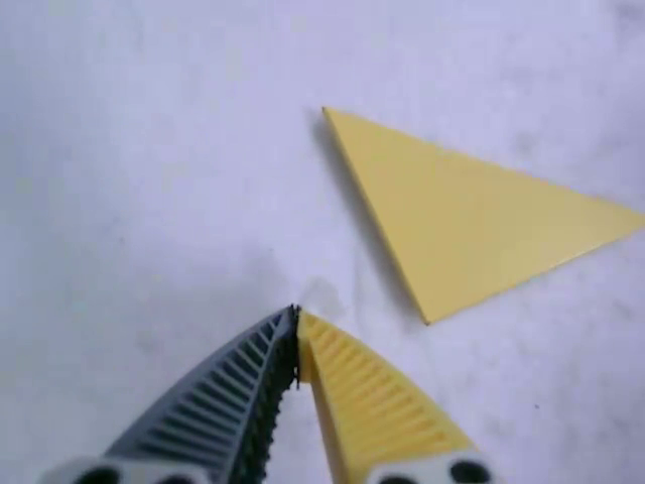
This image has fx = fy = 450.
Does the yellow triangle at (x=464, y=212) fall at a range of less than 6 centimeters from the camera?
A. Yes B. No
B

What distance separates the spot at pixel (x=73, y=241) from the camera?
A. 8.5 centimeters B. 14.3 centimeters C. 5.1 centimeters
B

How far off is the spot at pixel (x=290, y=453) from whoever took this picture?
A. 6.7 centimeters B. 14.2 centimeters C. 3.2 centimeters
B

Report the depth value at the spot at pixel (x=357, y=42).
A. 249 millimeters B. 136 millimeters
B

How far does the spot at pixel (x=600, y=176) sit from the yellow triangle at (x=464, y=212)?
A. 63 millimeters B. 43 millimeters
B

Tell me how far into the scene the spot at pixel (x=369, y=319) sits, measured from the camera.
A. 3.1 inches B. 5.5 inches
B

